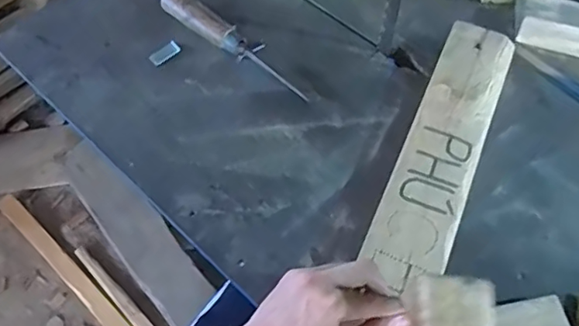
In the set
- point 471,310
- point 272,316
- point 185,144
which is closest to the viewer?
point 471,310

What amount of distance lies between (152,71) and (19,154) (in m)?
0.904

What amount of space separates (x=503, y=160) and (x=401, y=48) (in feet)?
0.572

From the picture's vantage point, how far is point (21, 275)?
121.8 cm

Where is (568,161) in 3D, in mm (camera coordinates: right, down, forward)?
(290, -2, 596)

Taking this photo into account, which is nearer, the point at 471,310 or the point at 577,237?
the point at 471,310

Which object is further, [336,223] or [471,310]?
[336,223]

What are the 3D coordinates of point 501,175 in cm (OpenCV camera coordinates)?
(21.6, 1.2, 57.8)

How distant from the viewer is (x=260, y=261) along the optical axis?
20.60 inches

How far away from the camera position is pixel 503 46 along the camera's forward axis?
621mm

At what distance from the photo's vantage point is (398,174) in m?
0.538

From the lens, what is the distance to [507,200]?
1.854ft

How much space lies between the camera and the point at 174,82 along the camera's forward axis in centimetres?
61.6

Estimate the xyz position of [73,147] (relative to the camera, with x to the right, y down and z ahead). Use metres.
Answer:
(-0.547, -0.038, 1.340)

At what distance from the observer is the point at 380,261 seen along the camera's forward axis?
0.482 m

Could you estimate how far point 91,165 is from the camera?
1266 mm

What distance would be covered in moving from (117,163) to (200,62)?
0.511 feet

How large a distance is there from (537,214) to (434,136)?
0.126m

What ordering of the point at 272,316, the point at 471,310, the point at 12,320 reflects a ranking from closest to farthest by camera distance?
the point at 471,310
the point at 272,316
the point at 12,320

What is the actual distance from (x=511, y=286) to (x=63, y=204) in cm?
110.2

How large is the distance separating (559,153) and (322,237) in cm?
27.2

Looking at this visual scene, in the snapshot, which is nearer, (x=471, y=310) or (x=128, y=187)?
(x=471, y=310)

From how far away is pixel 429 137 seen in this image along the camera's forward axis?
557 mm
